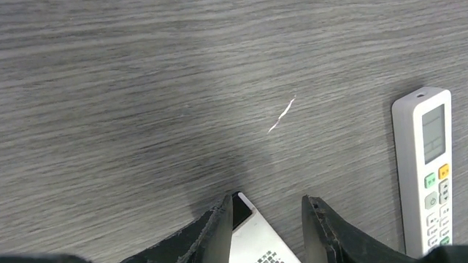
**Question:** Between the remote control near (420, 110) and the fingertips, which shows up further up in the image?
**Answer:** The remote control near (420, 110)

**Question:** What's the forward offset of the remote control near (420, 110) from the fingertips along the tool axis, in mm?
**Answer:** 68 mm

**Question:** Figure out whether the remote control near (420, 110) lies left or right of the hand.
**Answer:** Right

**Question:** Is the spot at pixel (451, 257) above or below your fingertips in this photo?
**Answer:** Below

